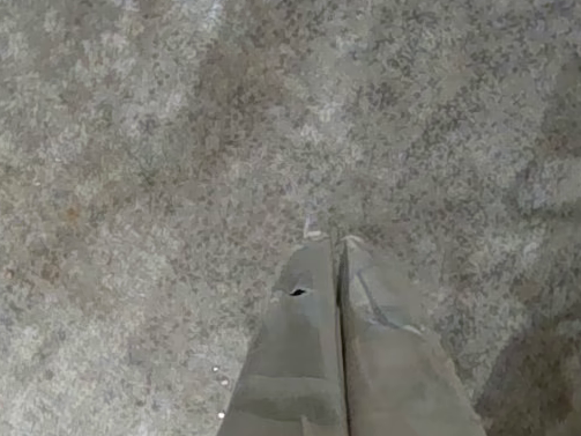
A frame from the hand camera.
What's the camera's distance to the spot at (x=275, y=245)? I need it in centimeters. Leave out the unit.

49.3

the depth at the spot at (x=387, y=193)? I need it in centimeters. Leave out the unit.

49.0

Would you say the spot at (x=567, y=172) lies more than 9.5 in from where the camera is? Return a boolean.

true

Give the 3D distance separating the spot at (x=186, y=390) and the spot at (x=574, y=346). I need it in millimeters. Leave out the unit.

265

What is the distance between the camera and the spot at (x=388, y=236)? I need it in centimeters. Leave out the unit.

49.4

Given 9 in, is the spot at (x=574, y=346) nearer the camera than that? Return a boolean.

false

